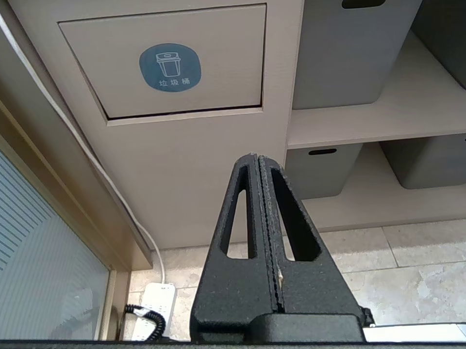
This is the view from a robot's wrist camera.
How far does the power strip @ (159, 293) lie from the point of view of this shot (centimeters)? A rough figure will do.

About 93 centimeters from the camera.

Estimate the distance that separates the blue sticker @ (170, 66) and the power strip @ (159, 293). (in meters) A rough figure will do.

Looks like 0.67 meters.

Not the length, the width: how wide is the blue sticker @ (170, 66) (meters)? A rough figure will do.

Roughly 0.10 meters.

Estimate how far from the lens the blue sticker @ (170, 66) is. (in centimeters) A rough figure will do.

Roughly 52 centimeters.

